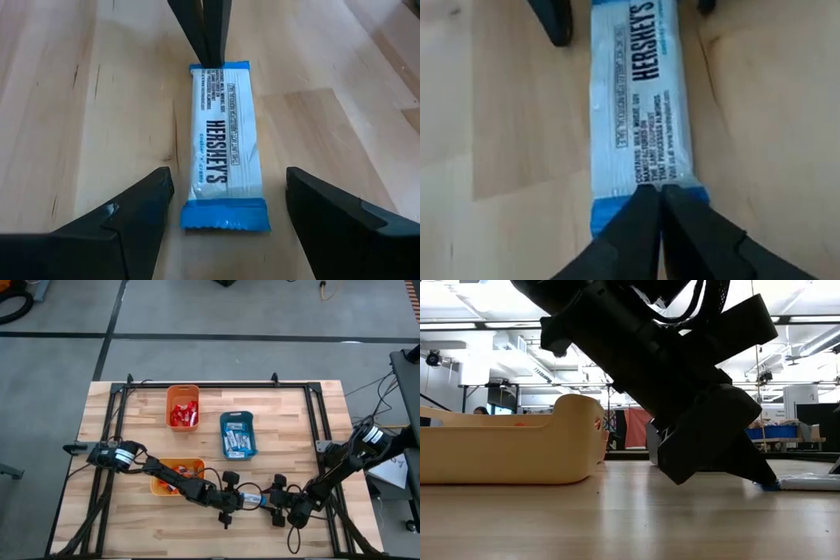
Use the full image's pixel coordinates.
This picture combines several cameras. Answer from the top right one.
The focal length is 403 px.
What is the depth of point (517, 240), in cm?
12.5
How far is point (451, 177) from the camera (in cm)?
14.3
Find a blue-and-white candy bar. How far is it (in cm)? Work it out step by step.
Location: (640, 90)
Edges: (589, 101), (686, 90)
Size in the image = sqrt((686 - 589)^2 + (101 - 90)^2) = 98 px
Real size: about 3.0 cm
Depth = focal length * real size / size in the image = 403 * 3.0 / 98 = 12.3 cm
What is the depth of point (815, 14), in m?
0.123
